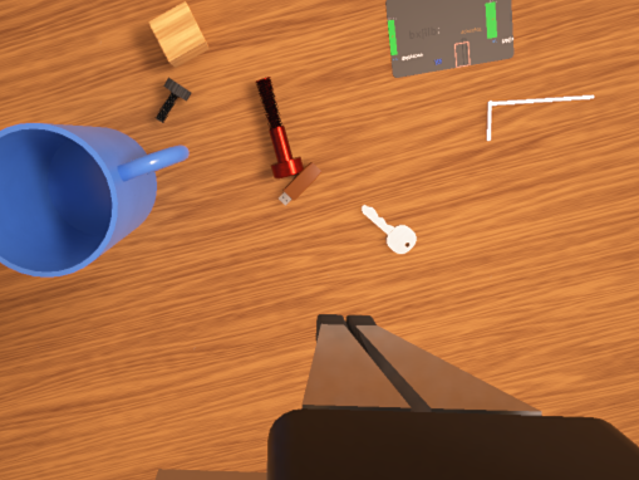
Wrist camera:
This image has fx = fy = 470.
The vector from pixel 74,170 to the hex key located at 527,102 has a length of 334mm.
The bolt located at 278,133 sits 326mm from the camera.
Between the plug located at 300,184 and the cube located at 178,34, the one that lies farther from the camera is the plug.
The card located at 450,27 sits 343mm from the camera.
Comparing pixel 29,253 and pixel 74,170, the smaller distance from the camera belongs to pixel 29,253.
The distance from the camera to the mug located at 59,194 comes out to 325mm.
In camera coordinates, the hex key located at 527,102 has a depth of 360mm.
The range from the camera to pixel 495,176 is 372mm.
